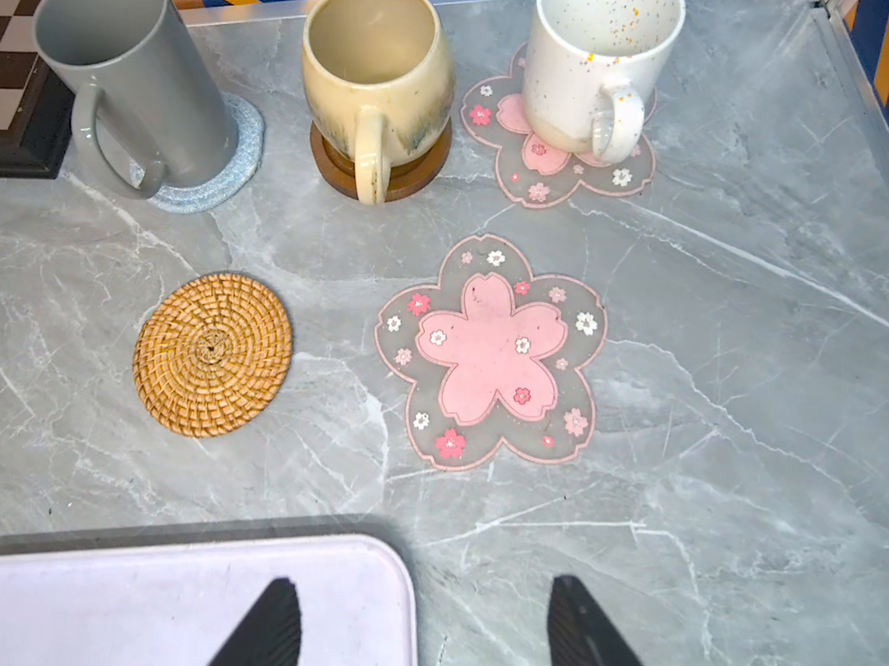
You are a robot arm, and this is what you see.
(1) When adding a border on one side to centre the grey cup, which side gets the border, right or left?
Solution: left
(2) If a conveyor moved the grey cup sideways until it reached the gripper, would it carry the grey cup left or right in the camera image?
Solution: right
